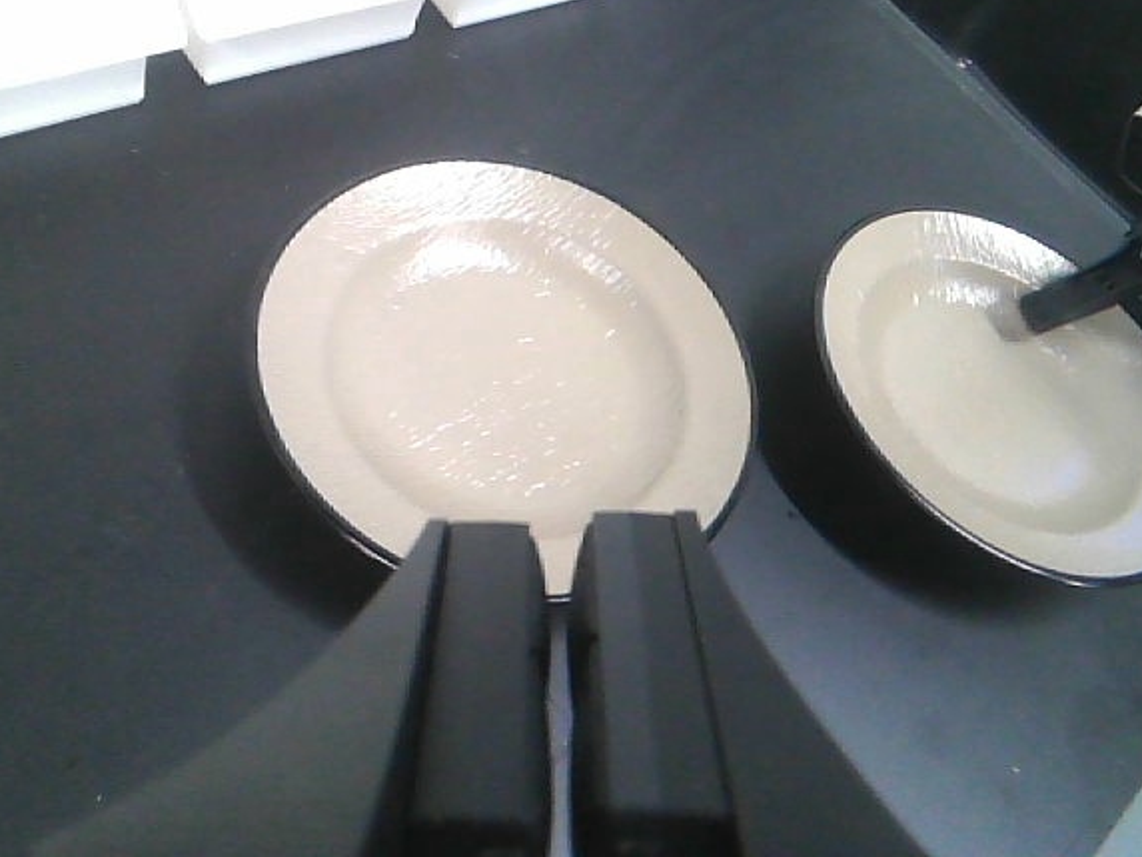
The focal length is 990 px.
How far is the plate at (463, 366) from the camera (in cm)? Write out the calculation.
Physical size ≈ 20.6 cm
Edges: (258, 325), (749, 423)
Apparent size = √((749 - 258)² + (423 - 325)²) = 501 px
Distance from the camera = focal length · physical size / apparent size = 990 · 20.6 / 501 = 40.7 cm
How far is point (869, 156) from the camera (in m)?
0.676
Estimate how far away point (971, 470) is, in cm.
49.9
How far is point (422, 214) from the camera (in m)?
0.453
